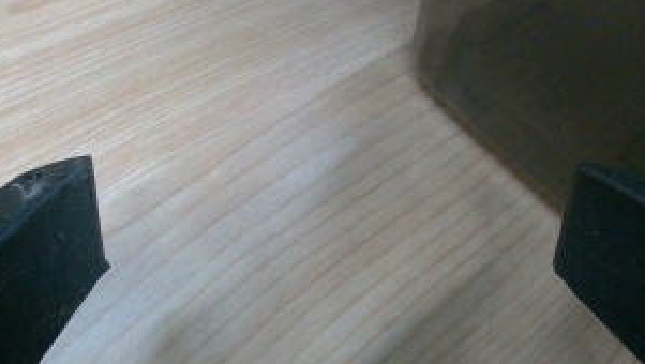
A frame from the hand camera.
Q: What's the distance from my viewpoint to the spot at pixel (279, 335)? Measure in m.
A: 0.118
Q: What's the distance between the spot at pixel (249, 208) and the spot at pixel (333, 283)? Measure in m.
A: 0.032
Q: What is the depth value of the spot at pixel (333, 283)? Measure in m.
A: 0.126
